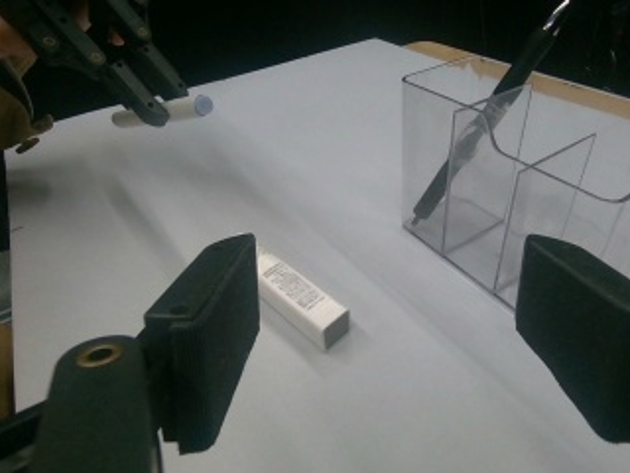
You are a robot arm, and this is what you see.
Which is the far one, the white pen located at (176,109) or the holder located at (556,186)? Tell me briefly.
The white pen, by depth.
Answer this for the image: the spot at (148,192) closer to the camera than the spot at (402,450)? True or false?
false
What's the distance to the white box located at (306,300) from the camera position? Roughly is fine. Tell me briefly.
About 22 cm.
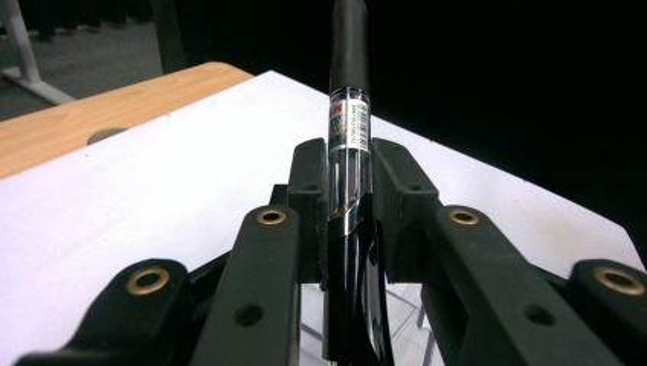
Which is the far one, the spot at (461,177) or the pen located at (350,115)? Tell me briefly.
The spot at (461,177), by depth.
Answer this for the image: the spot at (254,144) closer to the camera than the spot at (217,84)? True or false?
true
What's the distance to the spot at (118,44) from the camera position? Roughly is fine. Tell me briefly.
About 193 cm.
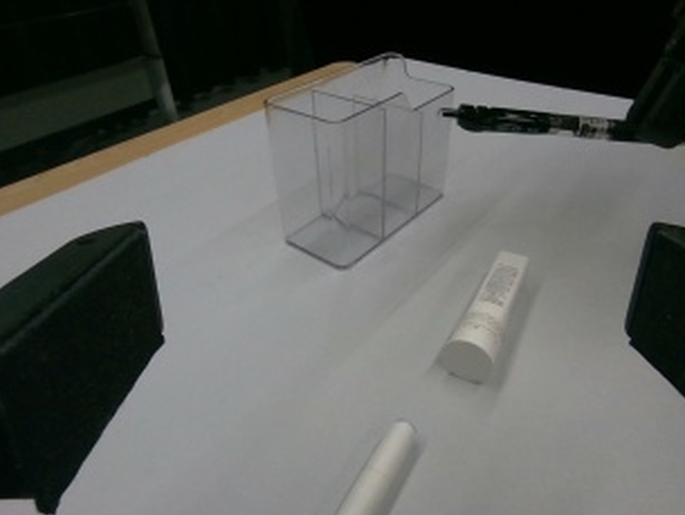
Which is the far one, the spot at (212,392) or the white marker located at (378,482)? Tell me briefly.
The spot at (212,392), by depth.
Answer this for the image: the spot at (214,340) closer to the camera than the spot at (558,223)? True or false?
true
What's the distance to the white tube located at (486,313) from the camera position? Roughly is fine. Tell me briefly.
About 25 cm.
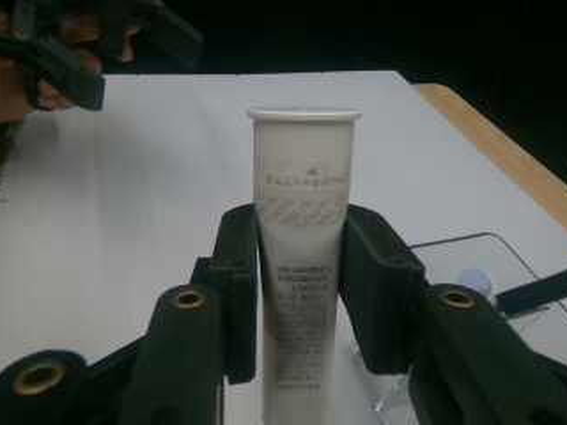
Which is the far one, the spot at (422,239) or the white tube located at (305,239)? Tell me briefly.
The spot at (422,239), by depth.
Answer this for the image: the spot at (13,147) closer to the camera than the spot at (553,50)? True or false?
true
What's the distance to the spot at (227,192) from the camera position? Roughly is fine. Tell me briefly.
About 34 cm.
